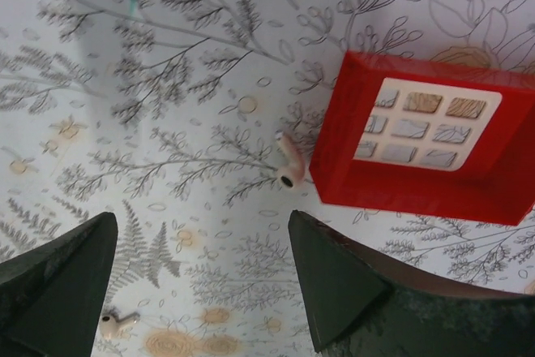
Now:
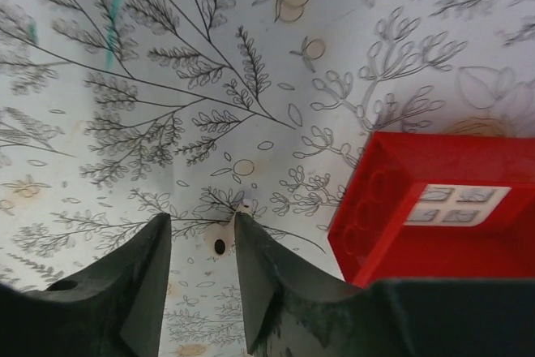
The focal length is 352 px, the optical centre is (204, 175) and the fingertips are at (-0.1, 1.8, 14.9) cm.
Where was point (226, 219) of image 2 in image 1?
[237, 160]
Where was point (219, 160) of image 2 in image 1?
[225, 97]
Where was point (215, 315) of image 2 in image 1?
[235, 272]
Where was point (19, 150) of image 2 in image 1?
[63, 92]
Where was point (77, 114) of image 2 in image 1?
[107, 58]
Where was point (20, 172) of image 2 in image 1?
[64, 113]
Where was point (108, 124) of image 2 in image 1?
[131, 66]
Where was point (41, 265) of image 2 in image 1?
[79, 209]
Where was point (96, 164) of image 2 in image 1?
[123, 104]
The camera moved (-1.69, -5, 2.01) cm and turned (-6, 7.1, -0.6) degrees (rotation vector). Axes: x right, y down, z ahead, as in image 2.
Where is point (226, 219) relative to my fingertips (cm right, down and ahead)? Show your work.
Match in image 1: (237, 160)
Lens distortion: small
Corrected for the turn = (237, 160) rotated by (6, -7.1, 0.6) degrees = (194, 123)
Shift in y = 123 − 219 = -96 px
Pixels from centre = 123 − 175 = -52 px
Depth = (focal length × move down − pixels from centre × move ahead) / shift = (352 × (-5) − (-52) × 2.01) / (-96) = (-1760 − (-104.52)) / (-96) = -1655.48 / (-96) = 17.2 cm
Right of the camera = (x − centre x) × depth / focal length = (226 − 204) × 17.2 / 352 = 1.1 cm
Down from the camera = (y − centre y) × depth / focal length = (219 − 175) × 17.2 / 352 = 2.1 cm
Offset = (right, down, depth) − fingertips = (1.1, 2.1, 17.2) − (-0.1, 1.8, 14.9) = (1.2, 0.3, 2.3) cm
Between the fingers? no
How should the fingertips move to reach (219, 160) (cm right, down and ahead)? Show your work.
Match in image 1: (225, 97)
Lens distortion: small
Corrected for the turn = (225, 97) rotated by (6, -7.1, 0.6) degrees = (182, 57)
Shift in y = 57 − 160 = -103 px
Pixels from centre = 57 − 175 = -118 px
Depth = (focal length × move down − pixels from centre × move ahead) / shift = (352 × (-5) − (-118) × 2.01) / (-103) = (-1760 − (-237.18)) / (-103) = -1522.82 / (-103) = 14.8 cm
Right of the camera = (x − centre x) × depth / focal length = (219 − 204) × 14.8 / 352 = 0.6 cm
Down from the camera = (y − centre y) × depth / focal length = (160 − 175) × 14.8 / 352 = -0.6 cm
Offset = (right, down, depth) − fingertips = (0.6, -0.6, 14.8) − (-0.1, 1.8, 14.9) = (0.7, -2.4, -0.1) cm
Between the fingers? no
